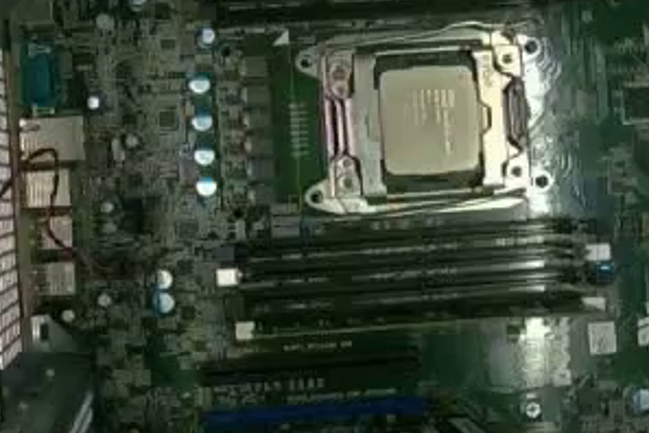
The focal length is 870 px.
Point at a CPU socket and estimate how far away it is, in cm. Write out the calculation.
Location: (422, 108)
Endpoints: (325, 125), (526, 115)
Size in the image = sqrt((526 - 325)^2 + (125 - 115)^2) = 201 px
Actual size ≈ 8.3 cm
Distance = focal length * actual size / size in the image = 870 * 8.3 / 201 = 35.9 cm
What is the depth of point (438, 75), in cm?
35.2
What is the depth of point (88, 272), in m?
0.350
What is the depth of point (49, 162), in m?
0.325
